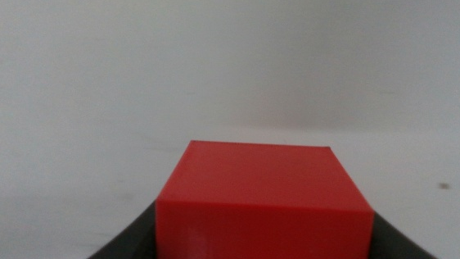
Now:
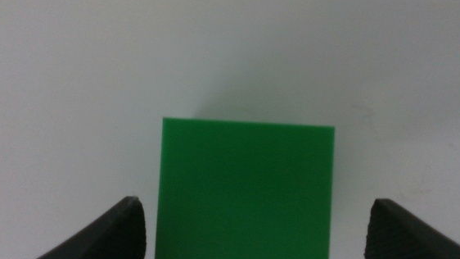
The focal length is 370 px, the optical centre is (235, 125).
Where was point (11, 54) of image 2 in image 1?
out of view
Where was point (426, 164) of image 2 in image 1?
out of view
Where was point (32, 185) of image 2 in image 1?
out of view
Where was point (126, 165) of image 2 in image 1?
out of view
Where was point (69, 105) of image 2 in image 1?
out of view
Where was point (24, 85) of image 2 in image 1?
out of view
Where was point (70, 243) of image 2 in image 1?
on the gripper
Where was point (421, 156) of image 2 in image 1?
out of view
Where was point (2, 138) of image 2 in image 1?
out of view
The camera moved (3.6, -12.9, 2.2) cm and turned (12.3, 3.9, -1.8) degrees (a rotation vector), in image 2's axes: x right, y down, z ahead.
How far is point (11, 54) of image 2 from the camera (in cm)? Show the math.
In image 1: out of view, so can't triangulate
Depth by eye: about 16.6 cm
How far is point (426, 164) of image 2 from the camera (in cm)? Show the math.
In image 1: out of view, so can't triangulate
Depth by eye: about 16.2 cm
